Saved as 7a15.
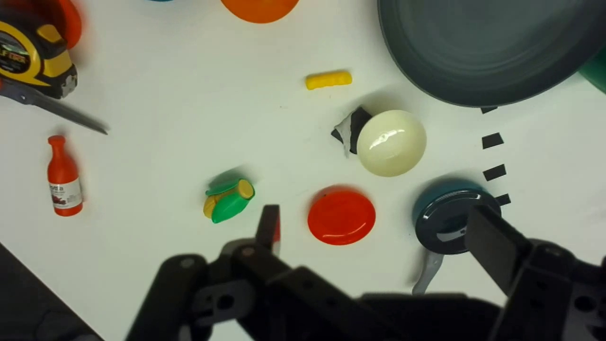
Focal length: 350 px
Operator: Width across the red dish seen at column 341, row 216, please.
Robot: Approx. 0.097 m
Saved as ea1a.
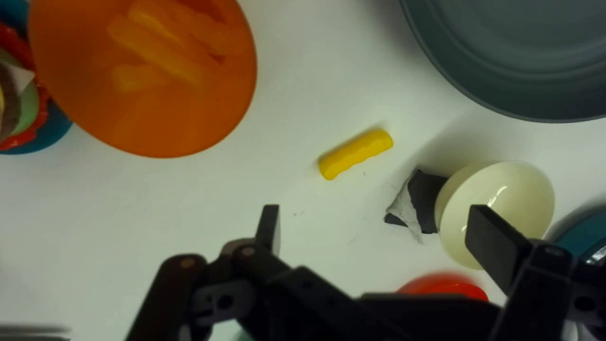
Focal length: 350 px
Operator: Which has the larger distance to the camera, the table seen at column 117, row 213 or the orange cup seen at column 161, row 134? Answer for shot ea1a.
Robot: The table
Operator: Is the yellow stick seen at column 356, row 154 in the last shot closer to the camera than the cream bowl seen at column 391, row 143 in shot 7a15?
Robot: Yes
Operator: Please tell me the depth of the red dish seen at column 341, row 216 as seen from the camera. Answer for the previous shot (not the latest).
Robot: Approx. 0.503 m
